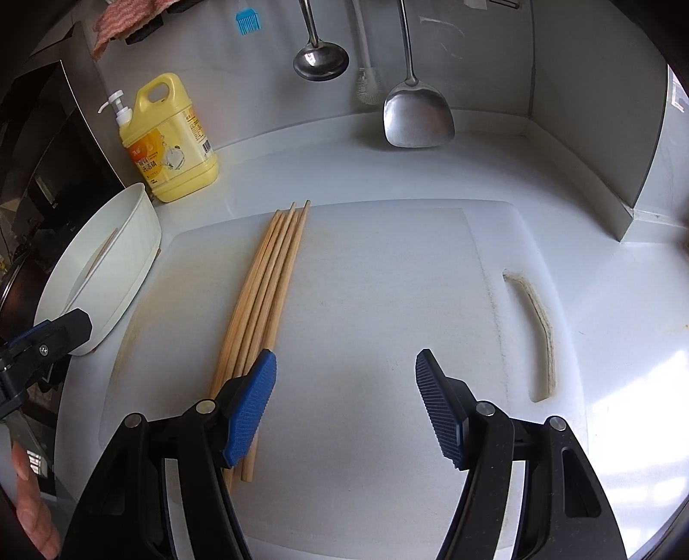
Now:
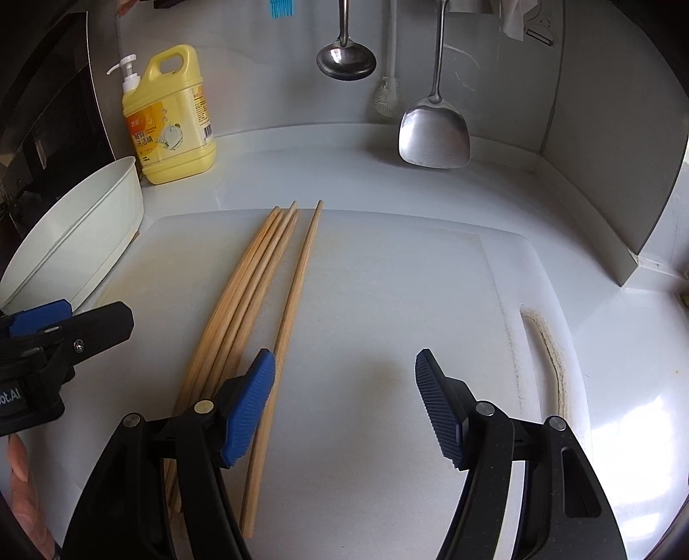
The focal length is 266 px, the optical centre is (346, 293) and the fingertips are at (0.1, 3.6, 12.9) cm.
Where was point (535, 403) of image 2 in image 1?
[519, 359]
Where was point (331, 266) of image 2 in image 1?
[327, 260]
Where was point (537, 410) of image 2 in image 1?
[521, 365]
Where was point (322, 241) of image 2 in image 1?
[317, 237]
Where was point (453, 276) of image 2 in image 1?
[437, 252]
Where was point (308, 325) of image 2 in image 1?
[309, 319]
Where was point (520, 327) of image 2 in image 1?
[502, 289]
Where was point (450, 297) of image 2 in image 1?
[434, 272]
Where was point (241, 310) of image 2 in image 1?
[257, 308]
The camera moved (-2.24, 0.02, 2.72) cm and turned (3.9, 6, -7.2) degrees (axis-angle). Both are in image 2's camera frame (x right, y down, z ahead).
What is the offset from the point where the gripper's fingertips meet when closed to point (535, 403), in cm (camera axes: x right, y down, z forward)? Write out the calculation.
In image 1: (519, 359)
Lens distortion: too large to triangulate
Depth by eye ≈ 11.3 cm
Right of the camera ≈ 10.7 cm
Down from the camera ≈ 6.2 cm
From the fingertips = (right, down, depth) - fingertips = (10.7, 6.2, 11.3) - (0.1, 3.6, 12.9) = (10.6, 2.6, -1.6) cm
Between the fingers? no
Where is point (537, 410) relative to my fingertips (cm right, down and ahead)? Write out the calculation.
In image 1: (521, 365)
Lens distortion: too large to triangulate
Depth by eye ≈ 11.1 cm
Right of the camera ≈ 10.8 cm
Down from the camera ≈ 6.6 cm
From the fingertips = (right, down, depth) - fingertips = (10.8, 6.6, 11.1) - (0.1, 3.6, 12.9) = (10.7, 3.0, -1.8) cm
Between the fingers? no
